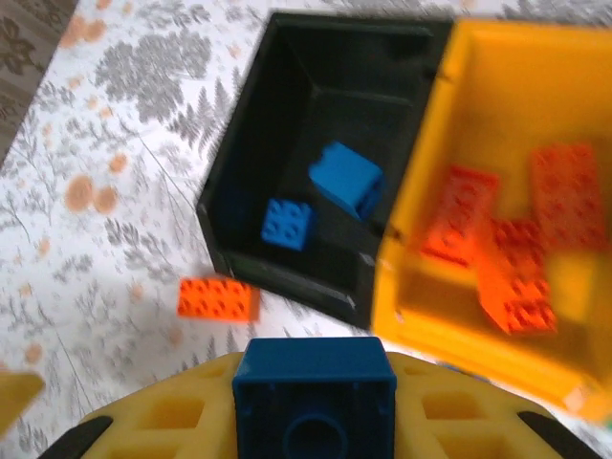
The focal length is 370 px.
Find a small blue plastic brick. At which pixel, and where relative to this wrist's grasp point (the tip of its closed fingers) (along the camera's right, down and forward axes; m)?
(316, 378), offset (0.000, -0.008, -0.024)

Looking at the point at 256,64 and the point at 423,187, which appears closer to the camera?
the point at 423,187

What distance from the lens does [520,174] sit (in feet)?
0.795

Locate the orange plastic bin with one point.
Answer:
(406, 288)

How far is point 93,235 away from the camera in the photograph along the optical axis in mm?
366

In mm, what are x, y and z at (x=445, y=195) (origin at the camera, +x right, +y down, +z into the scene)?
(90, -22, 246)

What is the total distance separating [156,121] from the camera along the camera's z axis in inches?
14.54

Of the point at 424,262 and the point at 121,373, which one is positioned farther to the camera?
the point at 121,373

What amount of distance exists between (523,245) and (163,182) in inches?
11.73

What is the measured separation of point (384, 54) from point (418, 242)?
120 mm

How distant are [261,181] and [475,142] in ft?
0.504

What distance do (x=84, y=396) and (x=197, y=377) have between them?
1.075 ft

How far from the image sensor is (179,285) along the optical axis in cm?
31.9

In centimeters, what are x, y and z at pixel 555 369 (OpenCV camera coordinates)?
(12.0, 6.9, 18.0)

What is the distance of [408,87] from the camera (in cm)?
26.1

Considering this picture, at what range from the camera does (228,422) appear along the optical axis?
66mm

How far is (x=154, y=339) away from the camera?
0.316 metres

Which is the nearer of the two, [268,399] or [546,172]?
[268,399]

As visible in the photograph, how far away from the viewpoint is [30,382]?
24.0 cm
